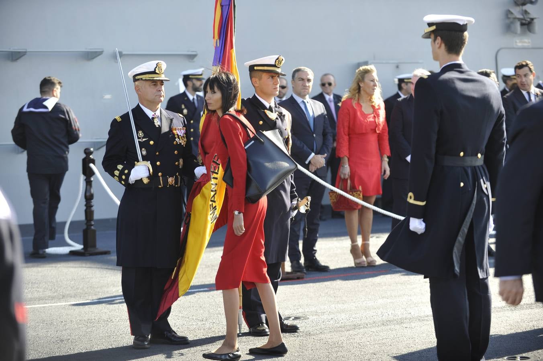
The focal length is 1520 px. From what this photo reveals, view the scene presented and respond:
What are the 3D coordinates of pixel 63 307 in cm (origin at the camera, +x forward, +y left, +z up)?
(1348, 185, -112)

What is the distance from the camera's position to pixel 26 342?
10.8m

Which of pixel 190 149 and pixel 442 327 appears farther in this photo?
pixel 190 149

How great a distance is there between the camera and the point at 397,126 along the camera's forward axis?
17625 millimetres

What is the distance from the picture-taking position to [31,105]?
1983 centimetres

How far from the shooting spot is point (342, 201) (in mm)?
16828

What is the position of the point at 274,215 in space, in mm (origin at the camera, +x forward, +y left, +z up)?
(10633, -18, -249)

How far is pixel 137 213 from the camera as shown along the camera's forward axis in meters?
10.7

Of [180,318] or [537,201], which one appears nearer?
[537,201]

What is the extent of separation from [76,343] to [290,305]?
277 cm

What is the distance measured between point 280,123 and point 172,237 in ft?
3.88

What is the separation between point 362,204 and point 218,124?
6.60 metres

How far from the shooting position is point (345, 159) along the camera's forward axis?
1686 cm

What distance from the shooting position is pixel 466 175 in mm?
8352

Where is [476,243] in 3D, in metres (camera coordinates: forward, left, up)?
(8.33, -1.13, -0.34)

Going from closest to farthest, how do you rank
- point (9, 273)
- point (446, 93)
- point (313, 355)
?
1. point (9, 273)
2. point (446, 93)
3. point (313, 355)

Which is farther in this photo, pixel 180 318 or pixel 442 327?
pixel 180 318

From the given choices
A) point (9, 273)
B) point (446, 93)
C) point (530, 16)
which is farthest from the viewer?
point (530, 16)

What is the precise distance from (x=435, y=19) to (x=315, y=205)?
26.5 ft

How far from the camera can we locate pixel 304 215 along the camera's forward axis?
53.7ft

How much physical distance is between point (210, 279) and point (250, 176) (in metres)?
6.48

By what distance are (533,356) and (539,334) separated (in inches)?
45.6

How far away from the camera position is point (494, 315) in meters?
12.0
